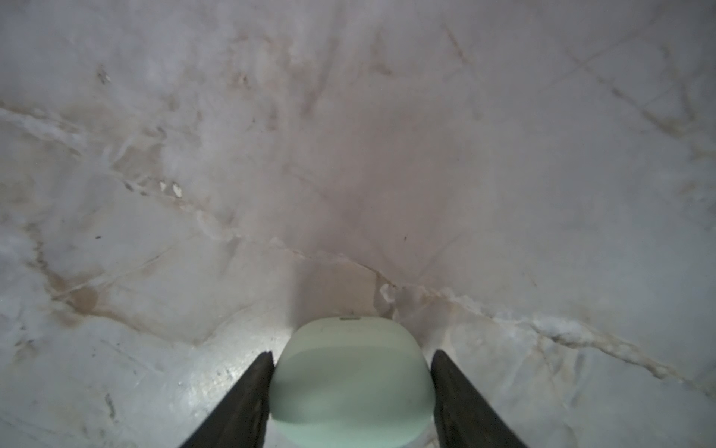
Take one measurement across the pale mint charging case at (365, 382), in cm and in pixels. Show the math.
Actual span ~ 5.2 cm
Edge pixels: (270, 382), (432, 382)
Apparent span = 432 - 270 = 162 px
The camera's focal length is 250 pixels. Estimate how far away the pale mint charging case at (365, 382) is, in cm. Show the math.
Depth = focal length * actual span / apparent span = 250 * 5.2 / 162 = 8.0 cm
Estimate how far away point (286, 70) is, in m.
0.094
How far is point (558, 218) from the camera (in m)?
0.101
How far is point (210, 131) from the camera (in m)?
0.097
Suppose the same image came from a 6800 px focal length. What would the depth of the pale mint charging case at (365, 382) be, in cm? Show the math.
Depth = focal length * actual span / apparent span = 6800 * 5.2 / 162 = 218.3 cm
